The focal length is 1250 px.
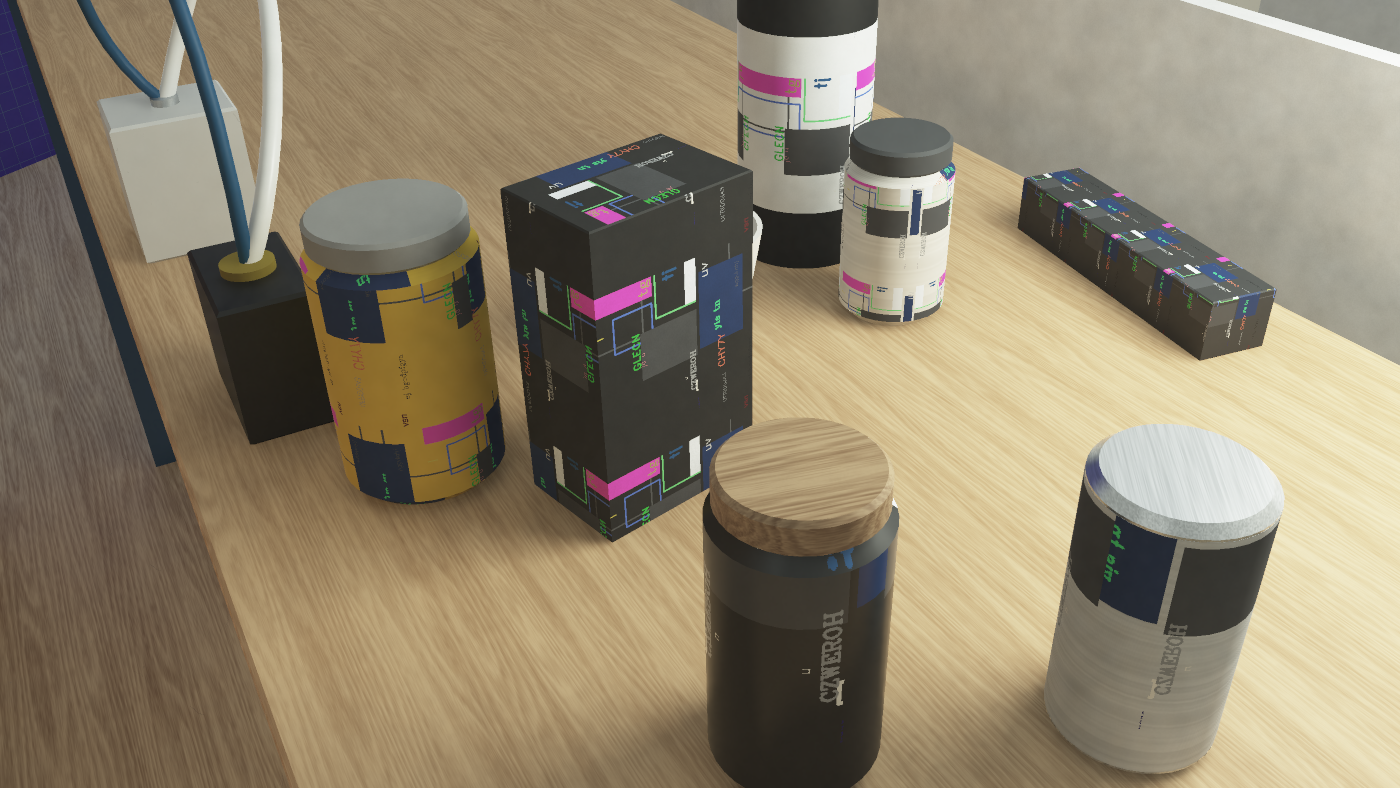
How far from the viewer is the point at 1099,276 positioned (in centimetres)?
79.7

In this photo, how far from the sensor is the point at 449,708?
1.678 ft

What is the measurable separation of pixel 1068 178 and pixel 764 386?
11.55 inches

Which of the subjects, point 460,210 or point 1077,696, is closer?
point 1077,696

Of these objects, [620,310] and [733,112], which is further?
[733,112]

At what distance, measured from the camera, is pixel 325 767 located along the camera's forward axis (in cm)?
48.7

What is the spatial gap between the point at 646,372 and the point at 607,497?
64 millimetres

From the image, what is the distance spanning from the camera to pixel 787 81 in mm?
765

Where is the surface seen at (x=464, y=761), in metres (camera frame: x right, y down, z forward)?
(-0.092, 0.144, 0.488)

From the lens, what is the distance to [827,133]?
2.566 feet

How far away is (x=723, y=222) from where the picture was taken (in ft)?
1.837

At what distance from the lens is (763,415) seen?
0.687 meters

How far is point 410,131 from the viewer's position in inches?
41.66

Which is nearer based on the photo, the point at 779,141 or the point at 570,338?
the point at 570,338

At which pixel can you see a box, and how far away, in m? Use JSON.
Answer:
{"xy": [1147, 264], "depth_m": 0.750}

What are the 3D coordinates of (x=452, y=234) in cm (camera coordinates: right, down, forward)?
(-11.2, -7.2, 56.5)

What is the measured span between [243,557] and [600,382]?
198 mm

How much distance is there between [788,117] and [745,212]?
0.757ft
